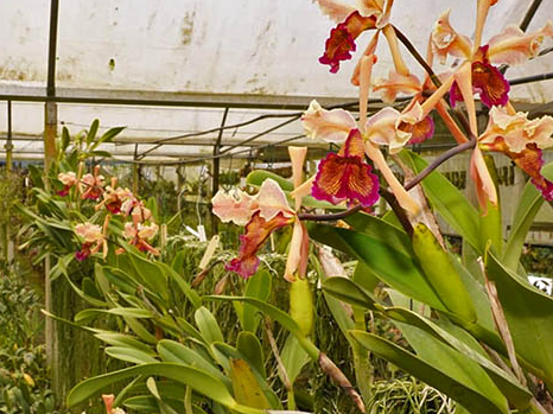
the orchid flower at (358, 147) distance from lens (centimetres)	130
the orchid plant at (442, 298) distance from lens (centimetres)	137
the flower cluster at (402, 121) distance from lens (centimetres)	131
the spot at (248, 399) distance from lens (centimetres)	182
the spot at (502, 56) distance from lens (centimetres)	142
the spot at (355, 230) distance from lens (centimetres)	136
